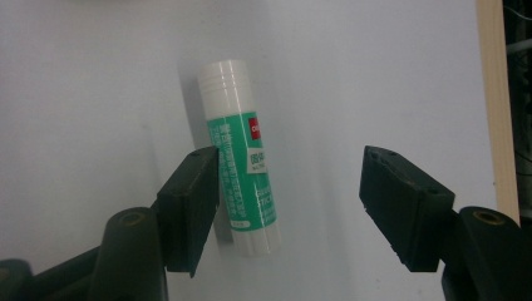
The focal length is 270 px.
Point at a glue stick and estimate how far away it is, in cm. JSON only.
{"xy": [242, 169], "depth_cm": 12.8}
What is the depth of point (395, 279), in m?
0.215
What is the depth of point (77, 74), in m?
0.121
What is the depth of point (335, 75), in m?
0.176
